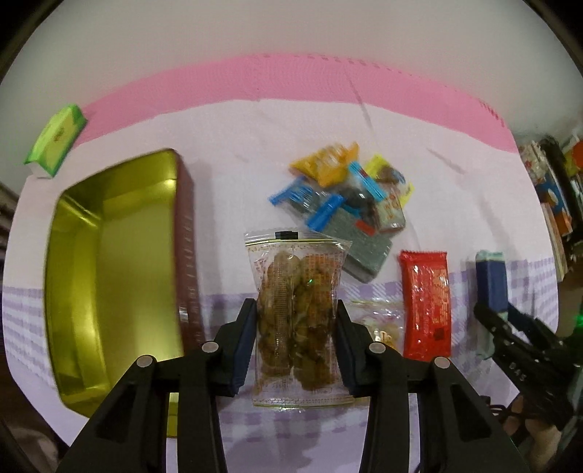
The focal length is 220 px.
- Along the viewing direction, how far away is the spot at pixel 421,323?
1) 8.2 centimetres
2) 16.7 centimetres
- 2
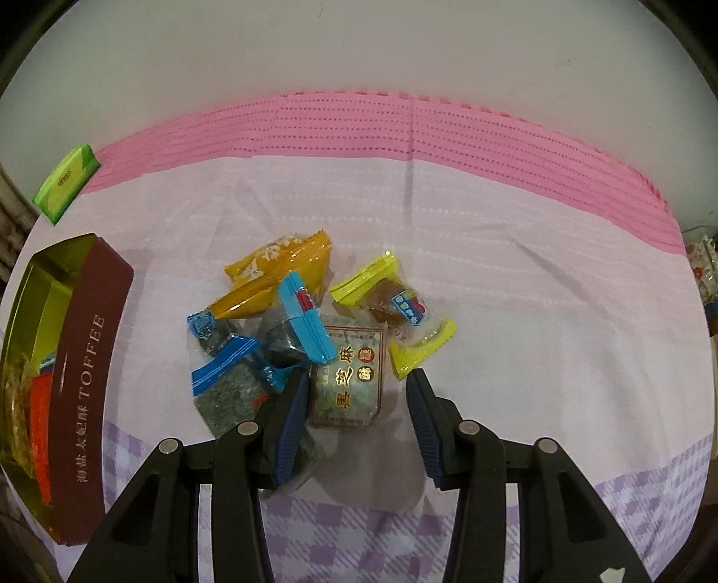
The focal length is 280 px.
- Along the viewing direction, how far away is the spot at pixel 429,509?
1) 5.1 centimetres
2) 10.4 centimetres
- 2
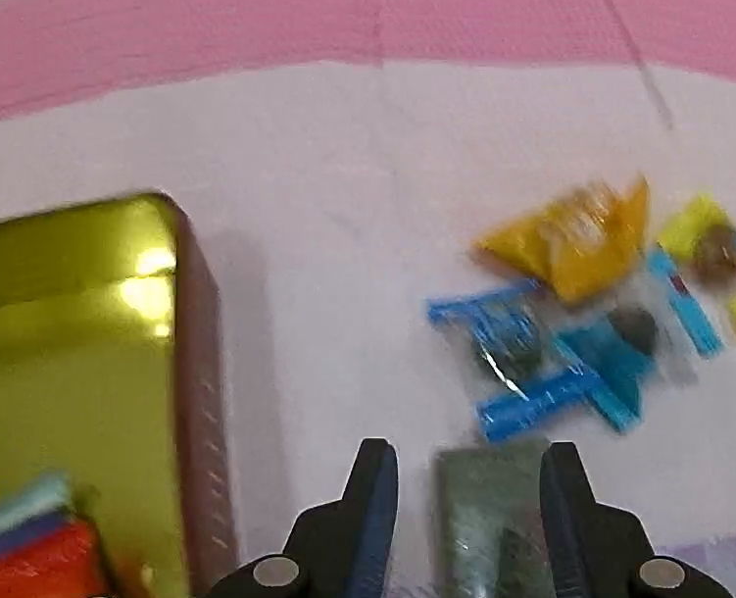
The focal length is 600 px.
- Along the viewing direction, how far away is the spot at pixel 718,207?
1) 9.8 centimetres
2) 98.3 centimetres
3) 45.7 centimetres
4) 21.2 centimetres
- 4
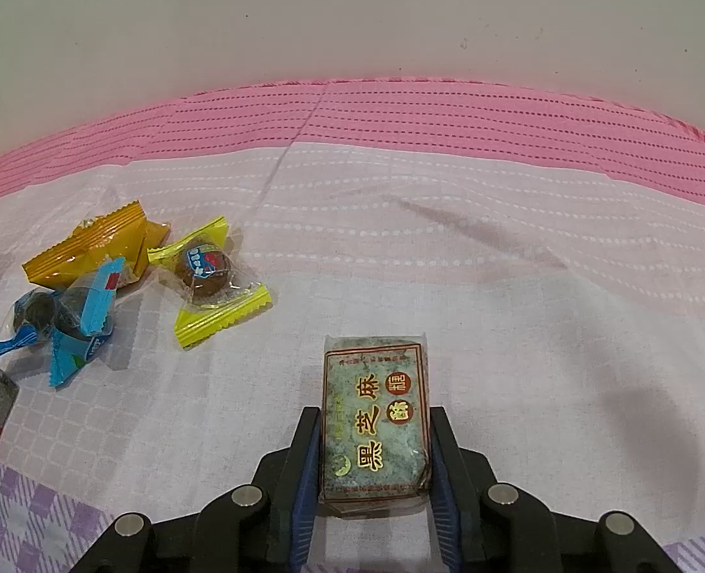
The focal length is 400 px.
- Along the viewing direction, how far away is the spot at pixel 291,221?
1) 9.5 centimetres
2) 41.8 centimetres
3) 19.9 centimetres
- 3
